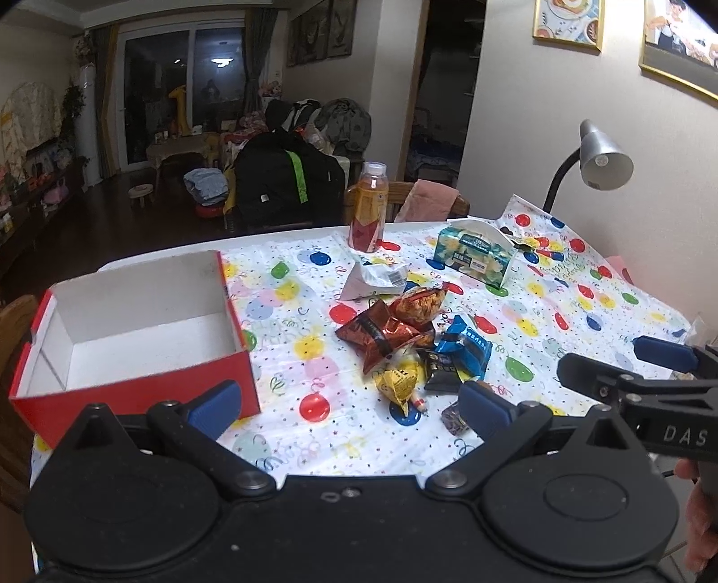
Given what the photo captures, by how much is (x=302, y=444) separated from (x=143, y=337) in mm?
286

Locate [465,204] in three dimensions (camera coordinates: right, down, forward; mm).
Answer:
(385, -344, 1062)

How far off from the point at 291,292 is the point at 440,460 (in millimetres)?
351

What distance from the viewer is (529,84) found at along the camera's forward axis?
0.89 meters

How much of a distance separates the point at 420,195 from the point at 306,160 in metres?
1.10

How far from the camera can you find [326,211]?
6.766 feet

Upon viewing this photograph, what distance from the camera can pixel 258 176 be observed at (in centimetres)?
180.8

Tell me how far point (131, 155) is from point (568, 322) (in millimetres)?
5121

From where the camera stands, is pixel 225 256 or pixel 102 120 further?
pixel 102 120

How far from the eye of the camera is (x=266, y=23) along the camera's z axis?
3214 mm

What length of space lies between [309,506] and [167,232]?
2.62m

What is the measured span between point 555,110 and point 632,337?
0.80 m

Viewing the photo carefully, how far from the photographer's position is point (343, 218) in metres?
2.10

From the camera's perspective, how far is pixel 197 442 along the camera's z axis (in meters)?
0.07

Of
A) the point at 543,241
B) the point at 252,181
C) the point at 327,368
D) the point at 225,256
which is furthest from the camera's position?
the point at 252,181

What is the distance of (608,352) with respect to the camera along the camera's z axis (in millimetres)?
494

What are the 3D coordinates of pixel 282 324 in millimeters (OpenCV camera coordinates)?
(-102, 28, 482)

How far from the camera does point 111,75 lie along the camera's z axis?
2704mm

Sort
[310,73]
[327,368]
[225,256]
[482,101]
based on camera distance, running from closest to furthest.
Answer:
[327,368]
[225,256]
[482,101]
[310,73]

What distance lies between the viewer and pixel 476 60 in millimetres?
2496

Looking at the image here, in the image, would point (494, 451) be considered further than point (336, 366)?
No

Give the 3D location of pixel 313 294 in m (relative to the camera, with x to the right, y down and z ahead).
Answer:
(-0.063, -0.018, 0.545)

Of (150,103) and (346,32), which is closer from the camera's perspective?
(346,32)
